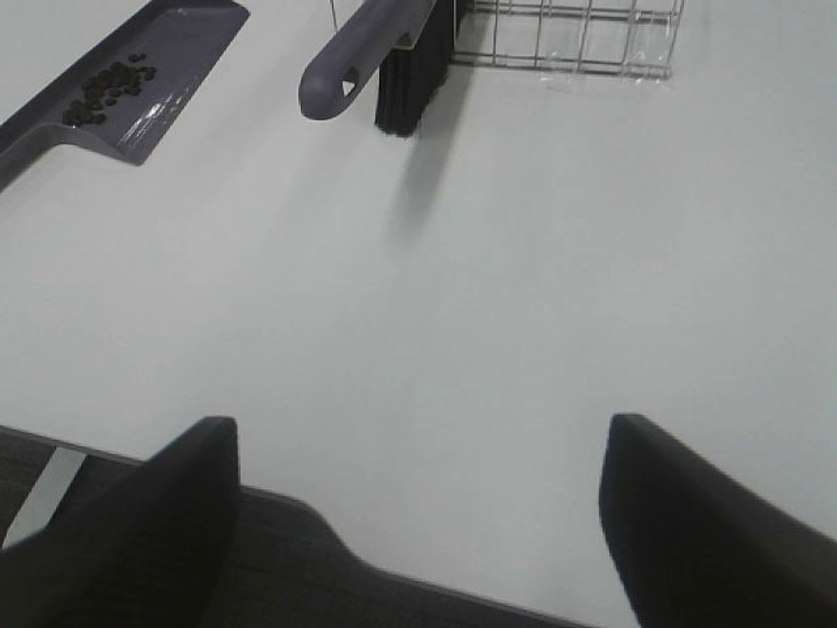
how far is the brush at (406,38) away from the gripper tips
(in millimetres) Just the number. 409
